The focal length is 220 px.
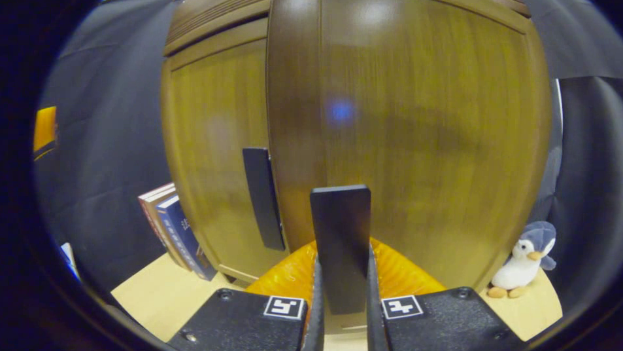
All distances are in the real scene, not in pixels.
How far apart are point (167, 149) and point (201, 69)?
15.8 cm

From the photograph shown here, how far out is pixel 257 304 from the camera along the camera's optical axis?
0.230ft

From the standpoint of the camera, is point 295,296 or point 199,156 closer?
point 295,296

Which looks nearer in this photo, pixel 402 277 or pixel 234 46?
pixel 402 277

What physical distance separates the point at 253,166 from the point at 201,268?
44.9cm

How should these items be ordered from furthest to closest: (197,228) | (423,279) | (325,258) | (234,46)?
1. (197,228)
2. (234,46)
3. (325,258)
4. (423,279)

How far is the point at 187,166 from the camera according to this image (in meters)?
0.284

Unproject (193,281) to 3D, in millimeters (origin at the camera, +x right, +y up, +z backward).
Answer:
(-360, -352, -468)

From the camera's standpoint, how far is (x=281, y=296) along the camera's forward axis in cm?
7.7

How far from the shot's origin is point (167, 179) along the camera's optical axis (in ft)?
1.945

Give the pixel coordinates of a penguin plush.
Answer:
(522,264)

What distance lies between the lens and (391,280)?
0.089 meters

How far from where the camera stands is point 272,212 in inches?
9.03

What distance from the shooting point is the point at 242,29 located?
17.9cm

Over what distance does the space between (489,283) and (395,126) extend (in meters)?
0.539

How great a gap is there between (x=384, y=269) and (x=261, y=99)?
20.4cm

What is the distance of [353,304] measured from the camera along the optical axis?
12.7cm

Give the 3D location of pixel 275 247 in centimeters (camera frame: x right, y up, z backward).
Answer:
(-4.8, -10.4, -25.3)
